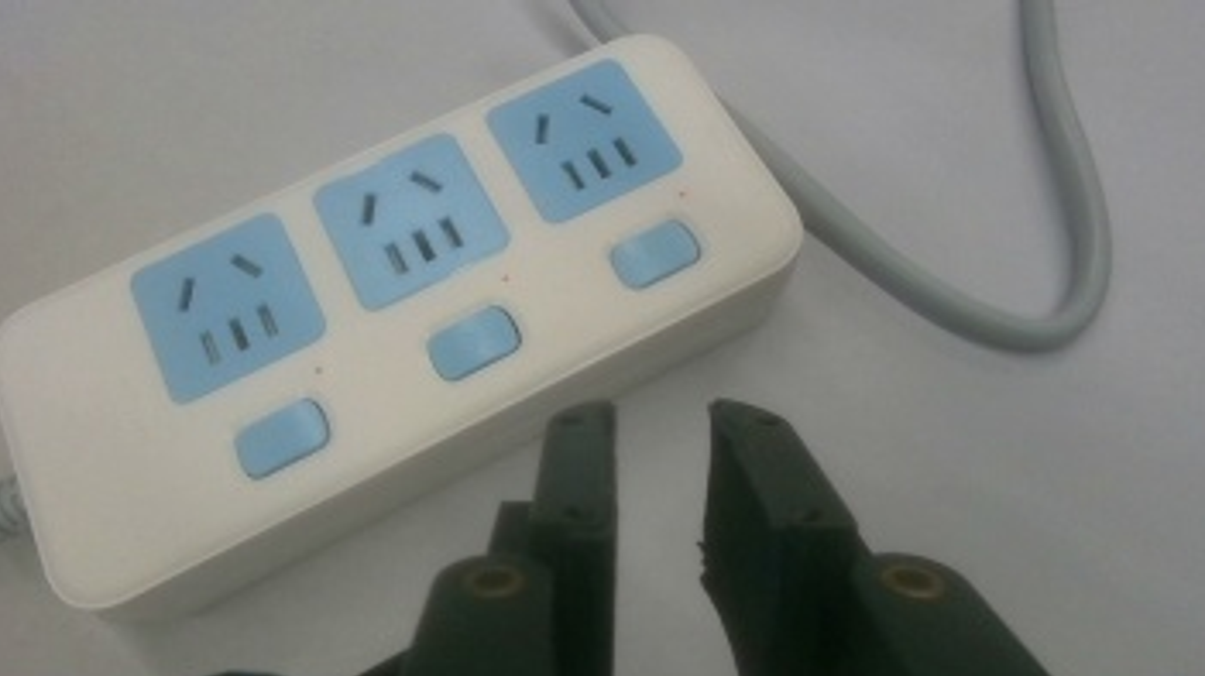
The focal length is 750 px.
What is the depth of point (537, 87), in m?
0.171
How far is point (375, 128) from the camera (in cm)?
20.3
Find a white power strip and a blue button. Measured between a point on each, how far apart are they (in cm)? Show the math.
White power strip: at (296, 365), depth ~ 15.1 cm
Blue button: at (286, 437), depth ~ 14.6 cm
Offset in the image plane ~ 1.4 cm
Depth offset = 15.1 - 14.6 = 0.5 cm
Distance = sqrt(offset in the image plane**2 + depth offset**2) = sqrt(1.4**2 + 0.5**2) = 1.5 cm
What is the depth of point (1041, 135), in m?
0.197
